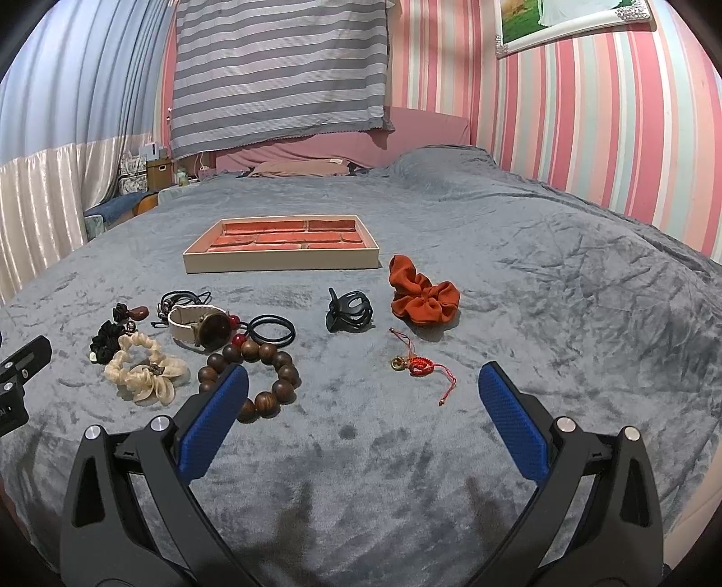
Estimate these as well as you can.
Along the viewing direction, how far away is the surface at <276, 104>?
64.6 inches

Depth of the surface at <390, 204> from the viewer?
37.1 inches

Is it the case that the surface at <301, 367> lies farther from the camera than the surface at <336, 142>? (yes/no)
no

How far is the surface at <198, 347> from where the picture was taken?
10.2 inches

Give me the range from the camera to the surface at <585, 176>.
34.3 inches

Not the pixel distance, the real one: how far is the surface at <276, 104> from the surface at <314, 208>?
56.2 inches

Give the depth of the surface at <314, 208> relative to the camera.
32.7 inches

How far from the surface at <198, 347> is the surface at <585, 176>?
56.3 inches

